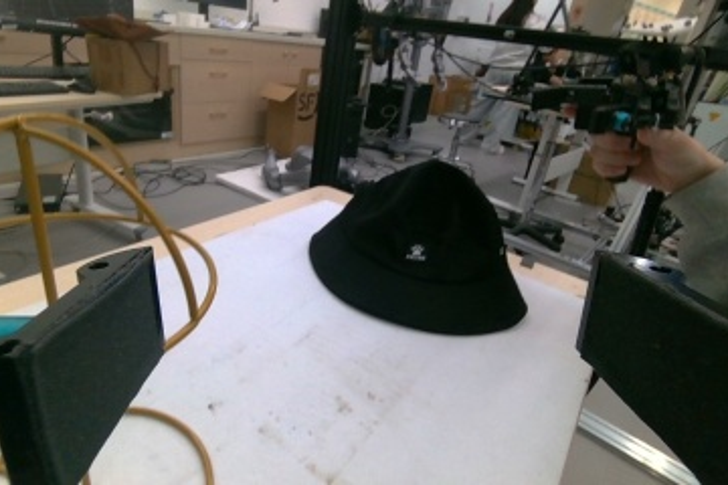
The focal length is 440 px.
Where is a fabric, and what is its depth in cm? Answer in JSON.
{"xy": [407, 255], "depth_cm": 57.4}
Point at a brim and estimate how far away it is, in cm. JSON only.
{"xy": [478, 308], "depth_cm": 54.4}
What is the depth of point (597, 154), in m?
0.500
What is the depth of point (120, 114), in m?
2.490
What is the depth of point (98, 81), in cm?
158.8
